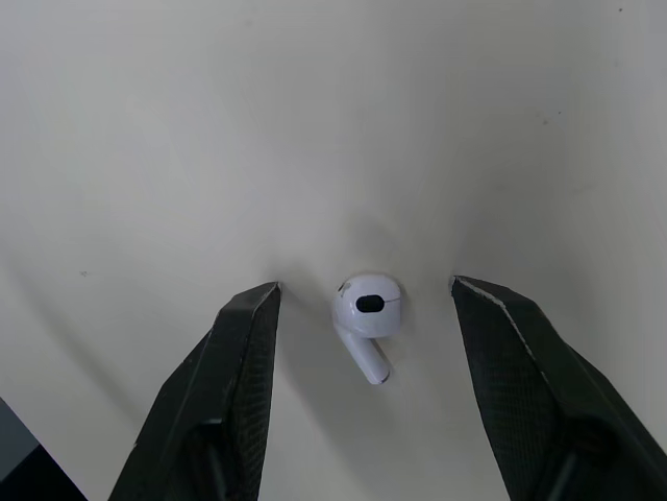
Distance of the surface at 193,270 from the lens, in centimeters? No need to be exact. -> 10 centimeters
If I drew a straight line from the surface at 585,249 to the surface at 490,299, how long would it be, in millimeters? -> 34 millimeters
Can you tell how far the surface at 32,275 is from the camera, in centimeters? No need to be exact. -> 11 centimeters
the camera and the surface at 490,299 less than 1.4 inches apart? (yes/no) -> no
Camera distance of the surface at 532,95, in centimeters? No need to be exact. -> 9 centimeters
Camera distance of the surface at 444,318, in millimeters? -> 104 millimeters
